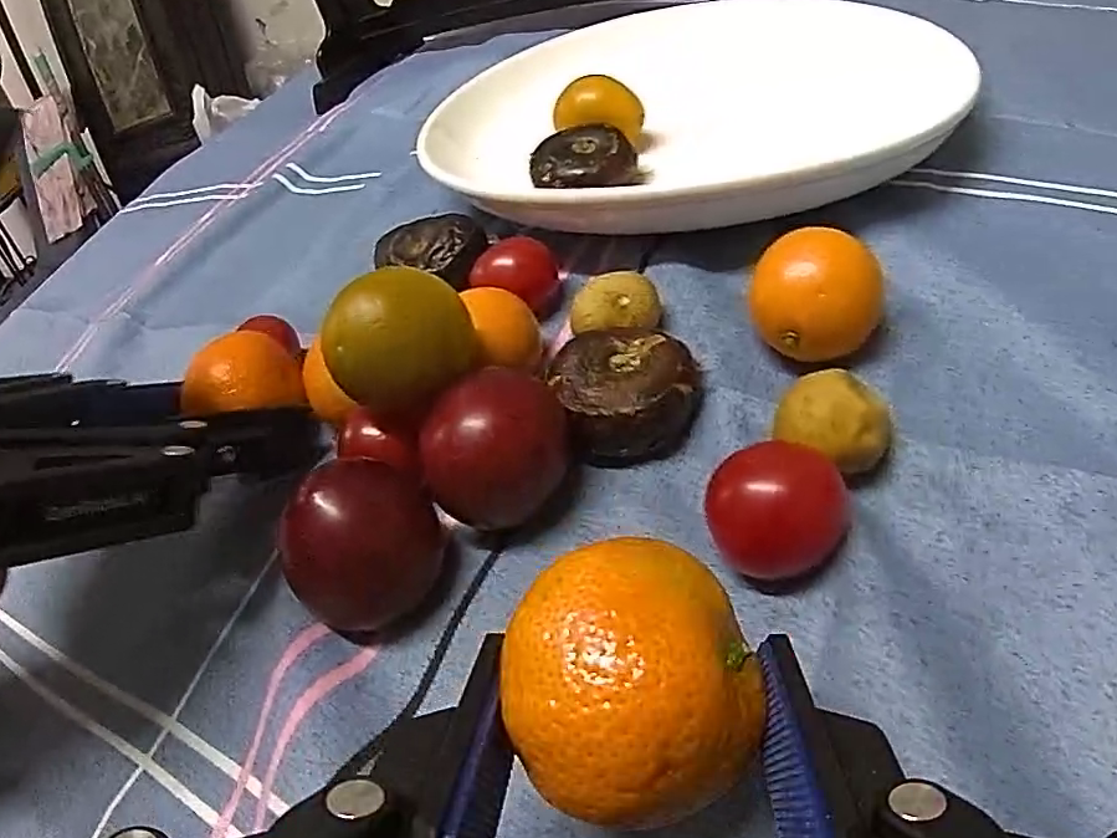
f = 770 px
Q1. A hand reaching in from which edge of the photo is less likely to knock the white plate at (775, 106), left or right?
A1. Left.

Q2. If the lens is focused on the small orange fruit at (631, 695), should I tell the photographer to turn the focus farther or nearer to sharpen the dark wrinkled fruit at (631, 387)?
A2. Farther.

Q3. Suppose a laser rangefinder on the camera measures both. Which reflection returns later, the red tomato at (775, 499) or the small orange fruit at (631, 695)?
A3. The red tomato.

